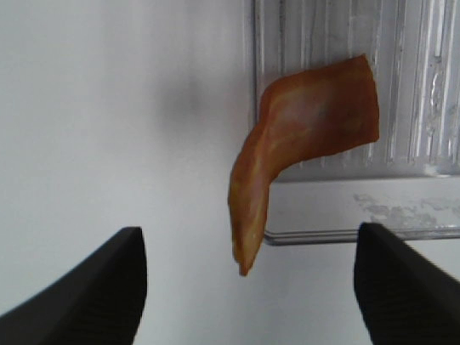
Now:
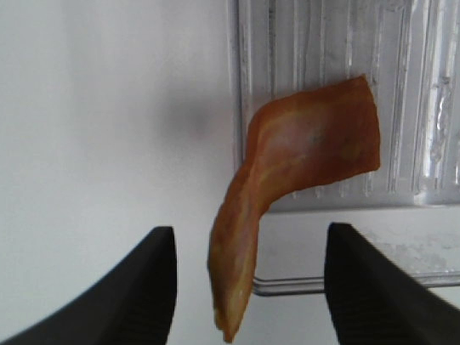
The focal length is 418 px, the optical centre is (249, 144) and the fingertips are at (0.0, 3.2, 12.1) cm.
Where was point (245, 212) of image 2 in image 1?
[259, 166]
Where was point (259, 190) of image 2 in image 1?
[270, 157]
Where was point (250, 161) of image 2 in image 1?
[263, 124]
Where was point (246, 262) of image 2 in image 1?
[259, 209]
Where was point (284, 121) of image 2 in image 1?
[292, 96]
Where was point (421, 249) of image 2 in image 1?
[414, 210]
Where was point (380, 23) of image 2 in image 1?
[379, 8]
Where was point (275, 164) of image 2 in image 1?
[284, 135]
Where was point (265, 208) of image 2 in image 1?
[275, 174]
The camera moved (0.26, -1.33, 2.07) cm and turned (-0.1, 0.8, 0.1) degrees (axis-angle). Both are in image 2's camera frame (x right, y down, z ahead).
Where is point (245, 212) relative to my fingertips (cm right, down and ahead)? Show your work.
Same point in image 1: (259, 166)
Lens distortion: small
With the camera's turn undone = (259, 166) rotated by (0.1, -0.8, -0.1) degrees = (253, 165)
Shift in y = 165 - 212 = -47 px
Pixels from centre = 165 - 144 = 21 px
Depth = (focal length · move down - pixels from centre · move ahead) / shift = (418 · (-1.33) - 21 · 2.07) / (-47) = (-555.94 - 43.47) / (-47) = -599.41 / (-47) = 12.8 cm
Right of the camera = (x - centre x) · depth / focal length = (245 - 249) · 12.8 / 418 = -0.1 cm
Down from the camera = (y - centre y) · depth / focal length = (212 - 144) · 12.8 / 418 = 2.1 cm
From the fingertips = (right, down, depth) - fingertips = (-0.1, 2.1, 12.8) - (0.0, 3.2, 12.1) = (-0.1, -1.1, 0.7) cm
Between the fingers? maybe
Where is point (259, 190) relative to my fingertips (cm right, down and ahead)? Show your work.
Same point in image 1: (270, 157)
Lens distortion: small
With the camera's turn undone = (270, 157) rotated by (0.1, -0.8, -0.1) degrees = (264, 156)
Shift in y = 156 - 190 = -34 px
Pixels from centre = 156 - 144 = 12 px
Depth = (focal length · move down - pixels from centre · move ahead) / shift = (418 · (-1.33) - 12 · 2.07) / (-34) = (-555.94 - 24.84) / (-34) = -580.78 / (-34) = 17.1 cm
Right of the camera = (x - centre x) · depth / focal length = (259 - 249) · 17.1 / 418 = 0.4 cm
Down from the camera = (y - centre y) · depth / focal length = (190 - 144) · 17.1 / 418 = 1.9 cm
From the fingertips = (right, down, depth) - fingertips = (0.4, 1.9, 17.1) - (0.0, 3.2, 12.1) = (0.4, -1.3, 5.0) cm
Between the fingers? no
